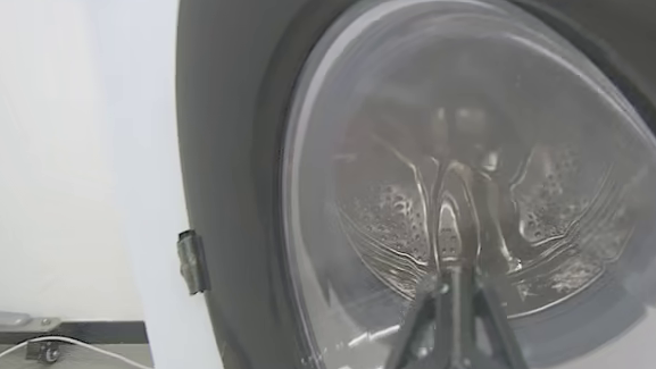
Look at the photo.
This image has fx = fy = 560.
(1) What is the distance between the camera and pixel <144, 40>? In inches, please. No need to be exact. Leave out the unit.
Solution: 17
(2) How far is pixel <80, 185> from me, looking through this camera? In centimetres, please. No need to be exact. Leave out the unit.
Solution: 113
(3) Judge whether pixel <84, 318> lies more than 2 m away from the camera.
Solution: no
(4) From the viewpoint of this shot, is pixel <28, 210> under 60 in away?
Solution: yes
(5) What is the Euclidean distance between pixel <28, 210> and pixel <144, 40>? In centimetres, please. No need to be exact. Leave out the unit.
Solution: 86
